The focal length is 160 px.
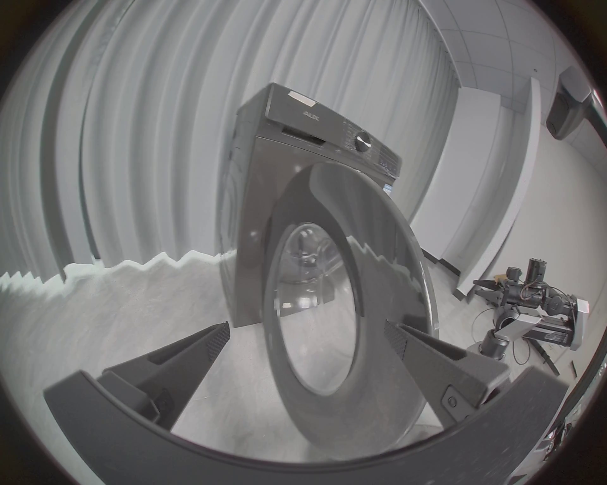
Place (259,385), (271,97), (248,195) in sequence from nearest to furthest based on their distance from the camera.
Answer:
(271,97)
(248,195)
(259,385)

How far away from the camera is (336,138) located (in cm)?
38.2

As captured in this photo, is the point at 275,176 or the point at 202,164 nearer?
the point at 275,176

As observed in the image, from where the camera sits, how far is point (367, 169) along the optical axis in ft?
1.645

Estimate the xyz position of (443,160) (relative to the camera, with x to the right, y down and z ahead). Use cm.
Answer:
(213.0, -122.9, 183.4)

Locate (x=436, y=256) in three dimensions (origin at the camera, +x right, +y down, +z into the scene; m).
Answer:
(2.180, 0.240, 2.205)

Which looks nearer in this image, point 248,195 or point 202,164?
point 248,195

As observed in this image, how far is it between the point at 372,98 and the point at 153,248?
1.712 meters

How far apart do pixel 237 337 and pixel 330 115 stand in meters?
0.843

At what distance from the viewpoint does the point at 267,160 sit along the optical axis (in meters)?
0.343

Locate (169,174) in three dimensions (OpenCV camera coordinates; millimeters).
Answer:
(-604, -310, 592)

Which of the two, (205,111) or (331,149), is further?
(205,111)

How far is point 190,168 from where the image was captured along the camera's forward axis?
651 mm

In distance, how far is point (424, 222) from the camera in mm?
2259

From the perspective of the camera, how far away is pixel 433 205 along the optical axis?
6.896ft

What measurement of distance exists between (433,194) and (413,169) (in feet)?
2.778

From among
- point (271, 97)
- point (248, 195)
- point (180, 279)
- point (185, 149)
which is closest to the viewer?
point (271, 97)

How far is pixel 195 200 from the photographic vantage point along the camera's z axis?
736 millimetres

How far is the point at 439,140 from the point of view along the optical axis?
5.293 ft

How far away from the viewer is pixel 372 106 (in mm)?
919

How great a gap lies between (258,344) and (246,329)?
84mm

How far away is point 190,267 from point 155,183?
19.66 inches

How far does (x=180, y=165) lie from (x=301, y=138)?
63.2cm
